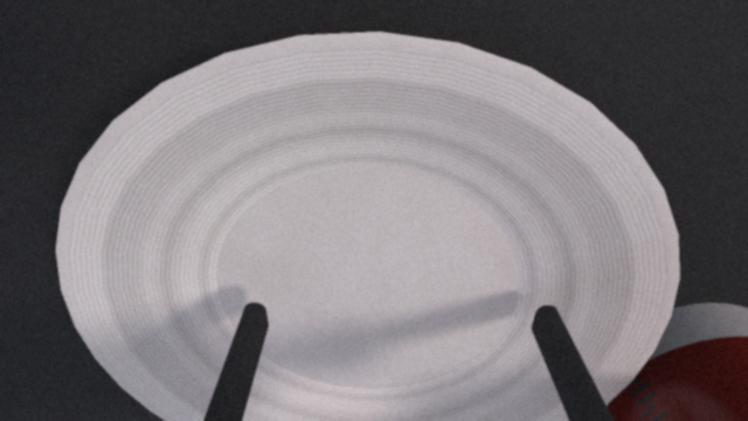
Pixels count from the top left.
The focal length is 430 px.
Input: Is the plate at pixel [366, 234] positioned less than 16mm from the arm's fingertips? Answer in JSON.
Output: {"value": false}
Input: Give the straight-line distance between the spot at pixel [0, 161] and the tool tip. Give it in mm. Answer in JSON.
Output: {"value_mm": 130}
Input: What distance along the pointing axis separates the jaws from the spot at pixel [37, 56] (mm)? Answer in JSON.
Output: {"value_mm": 11}
